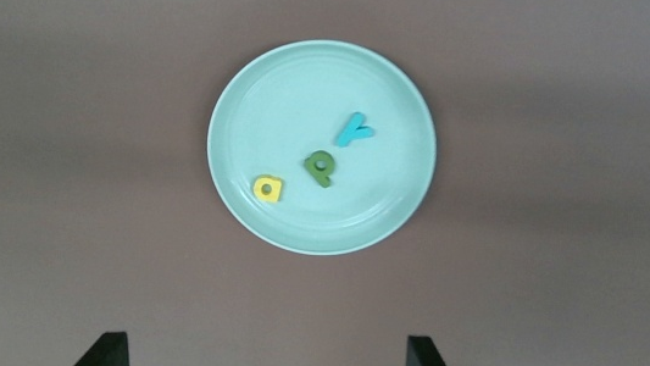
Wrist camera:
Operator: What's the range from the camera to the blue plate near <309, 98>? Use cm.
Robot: It's 41.5 centimetres away.
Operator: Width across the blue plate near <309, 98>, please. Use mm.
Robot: Roughly 198 millimetres.
